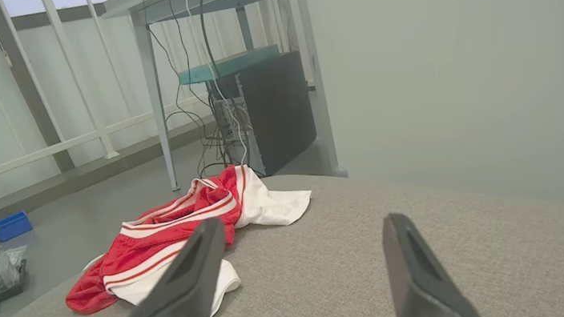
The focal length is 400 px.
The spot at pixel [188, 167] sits 2.16 meters from the camera.
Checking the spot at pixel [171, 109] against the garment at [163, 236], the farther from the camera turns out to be the spot at pixel [171, 109].
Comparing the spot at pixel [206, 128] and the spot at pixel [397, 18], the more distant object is the spot at pixel [206, 128].
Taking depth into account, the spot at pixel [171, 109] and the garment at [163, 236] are 2.52 meters apart.
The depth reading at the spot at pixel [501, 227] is 0.35 meters.
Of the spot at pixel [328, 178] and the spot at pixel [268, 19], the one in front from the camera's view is the spot at pixel [328, 178].
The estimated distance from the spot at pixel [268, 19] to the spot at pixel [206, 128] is 0.85 meters.
